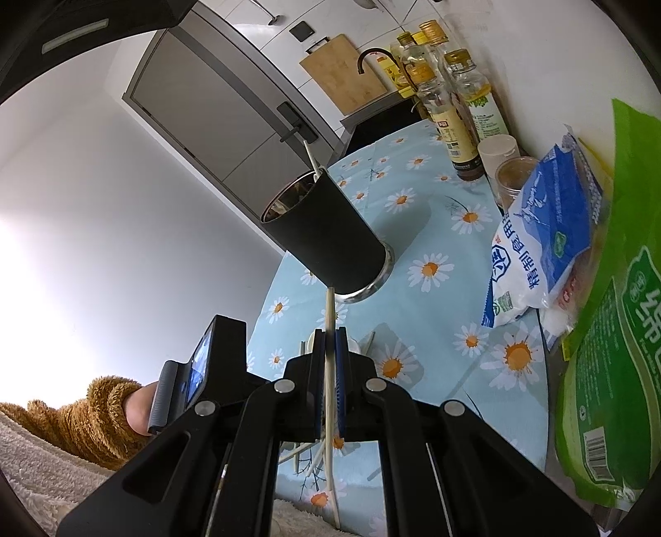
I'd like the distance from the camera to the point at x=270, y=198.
roughly 1641 mm

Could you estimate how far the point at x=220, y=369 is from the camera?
roughly 156 mm

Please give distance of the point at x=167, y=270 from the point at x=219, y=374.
roughly 1435 mm

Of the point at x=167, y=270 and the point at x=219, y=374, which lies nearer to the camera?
the point at x=219, y=374

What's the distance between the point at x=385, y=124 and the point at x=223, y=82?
roughly 903 mm

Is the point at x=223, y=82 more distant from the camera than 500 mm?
yes

